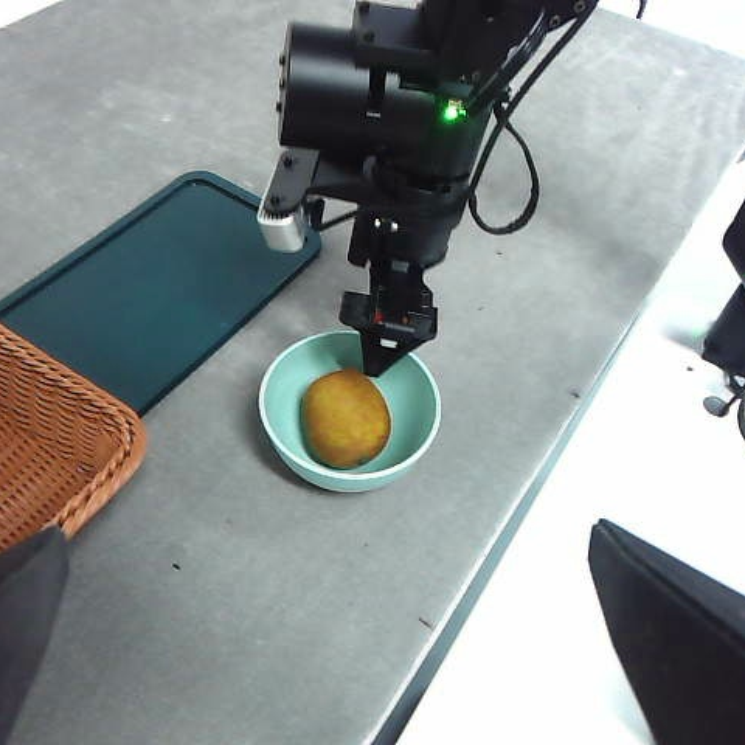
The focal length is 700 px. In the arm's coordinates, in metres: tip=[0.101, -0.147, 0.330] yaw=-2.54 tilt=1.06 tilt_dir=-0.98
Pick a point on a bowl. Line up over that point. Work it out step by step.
Bowl: pixel (415, 452)
Where the gripper would land: below the image
Offset right in the image ~ 0.055 m
Offset up in the image ~ 0.199 m
Image right, in the arm's axes = (cos(yaw), sin(yaw)) = (cos(-2.54), sin(-2.54)) = (-0.824, -0.566)
Image up, in the arm's axes = (-sin(yaw), cos(yaw)) = (0.566, -0.824)
Move = offset right * image right + offset up * image up = 0.055 * (-0.824, -0.566) + 0.199 * (0.566, -0.824) = (0.067, -0.195) m
New position = tip + move = (0.101, -0.147) + (0.067, -0.195) = (0.168, -0.342) m
Length of the move = sqrt(0.067**2 + (-0.195)**2) = 0.206 m
Lined up to begin with (within 0.02 m)? 0.206 >= 0.02, so no
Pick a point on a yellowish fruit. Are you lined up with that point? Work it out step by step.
Yellowish fruit: pixel (345, 416)
Where the gripper would land: below the image
Offset right in the image ~ 0.010 m
Offset up in the image ~ 0.225 m
Image right, in the arm's axes = (cos(yaw), sin(yaw)) = (cos(-2.54), sin(-2.54)) = (-0.824, -0.566)
Image up, in the arm's axes = (-sin(yaw), cos(yaw)) = (0.566, -0.824)
Move = offset right * image right + offset up * image up = 0.010 * (-0.824, -0.566) + 0.225 * (0.566, -0.824) = (0.119, -0.191) m
New position = tip + move = (0.101, -0.147) + (0.119, -0.191) = (0.220, -0.338) m
Length of the move = sqrt(0.119**2 + (-0.191)**2) = 0.225 m
Lined up (within 0.02 m)? 0.225 >= 0.02, so no
